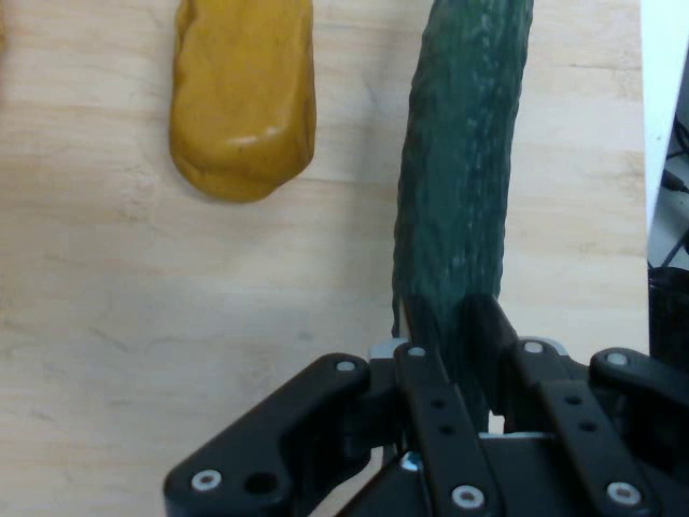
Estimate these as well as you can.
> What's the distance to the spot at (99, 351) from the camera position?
Approximately 25.9 centimeters
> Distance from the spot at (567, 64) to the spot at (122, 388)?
Approximately 23.8 centimeters
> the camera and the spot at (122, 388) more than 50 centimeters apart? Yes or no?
No
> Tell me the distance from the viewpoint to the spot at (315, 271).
Approximately 27.2 centimeters
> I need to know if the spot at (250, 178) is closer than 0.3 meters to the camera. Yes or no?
Yes
